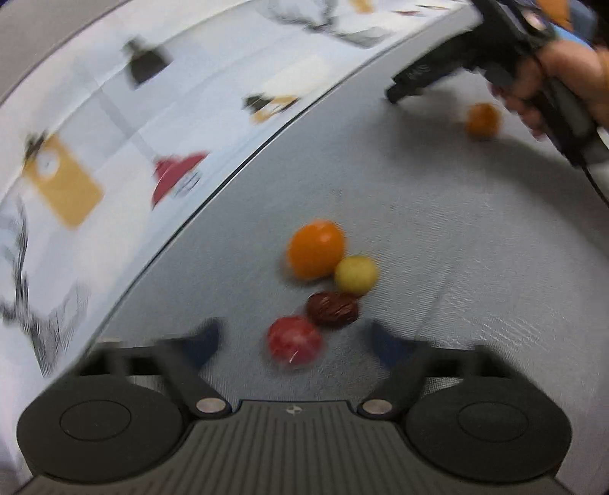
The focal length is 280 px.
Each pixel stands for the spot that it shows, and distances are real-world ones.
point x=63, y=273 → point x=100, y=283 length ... 6.7 centimetres
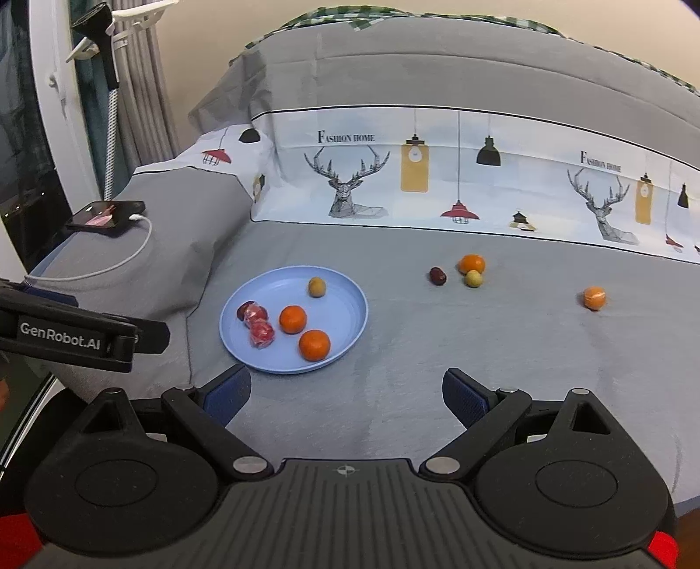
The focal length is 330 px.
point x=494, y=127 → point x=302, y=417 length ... 68.5 centimetres
